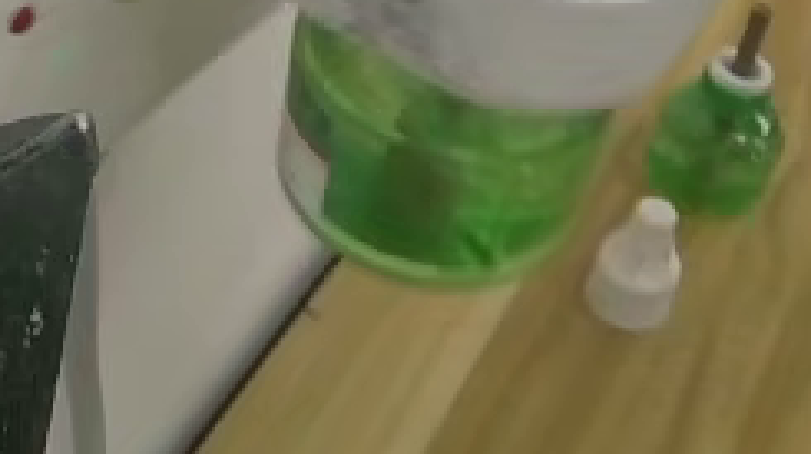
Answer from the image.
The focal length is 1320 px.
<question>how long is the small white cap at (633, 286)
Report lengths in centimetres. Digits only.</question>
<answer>4.4</answer>
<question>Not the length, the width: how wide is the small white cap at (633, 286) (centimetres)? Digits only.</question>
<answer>2.6</answer>
